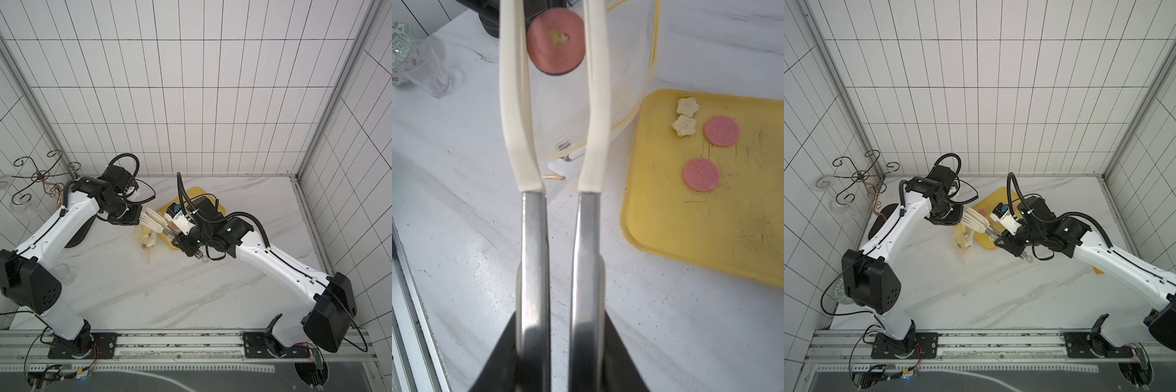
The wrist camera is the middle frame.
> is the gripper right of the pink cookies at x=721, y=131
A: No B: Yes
A
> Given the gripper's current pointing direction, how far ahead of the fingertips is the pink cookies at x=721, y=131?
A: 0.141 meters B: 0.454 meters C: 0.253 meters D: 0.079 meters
C
